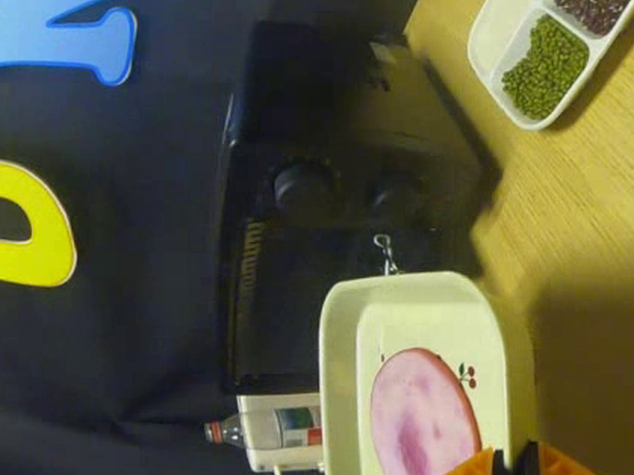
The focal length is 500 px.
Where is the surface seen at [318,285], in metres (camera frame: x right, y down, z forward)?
(0.000, 0.043, 0.388)

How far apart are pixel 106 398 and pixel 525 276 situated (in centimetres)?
87.5

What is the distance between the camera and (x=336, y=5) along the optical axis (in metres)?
0.505

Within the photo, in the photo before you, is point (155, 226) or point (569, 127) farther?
point (155, 226)

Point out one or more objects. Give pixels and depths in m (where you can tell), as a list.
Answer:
- oven (321, 180): 0.303 m
- white square dish (419, 301)

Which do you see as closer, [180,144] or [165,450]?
[180,144]

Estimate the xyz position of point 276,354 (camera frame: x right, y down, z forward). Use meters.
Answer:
(-0.043, 0.120, 0.439)

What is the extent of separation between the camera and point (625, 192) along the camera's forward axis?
0.683 ft

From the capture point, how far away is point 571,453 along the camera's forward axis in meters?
0.234

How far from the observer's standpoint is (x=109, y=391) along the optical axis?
2.807 ft

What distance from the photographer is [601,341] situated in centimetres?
21.9

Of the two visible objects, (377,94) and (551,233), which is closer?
(551,233)

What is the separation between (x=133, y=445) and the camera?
2.864 ft

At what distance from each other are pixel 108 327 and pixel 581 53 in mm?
859

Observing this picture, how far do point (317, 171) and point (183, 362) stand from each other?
68.0 centimetres

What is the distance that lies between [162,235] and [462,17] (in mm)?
552

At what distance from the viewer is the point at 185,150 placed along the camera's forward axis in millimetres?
637

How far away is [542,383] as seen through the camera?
10.49 inches
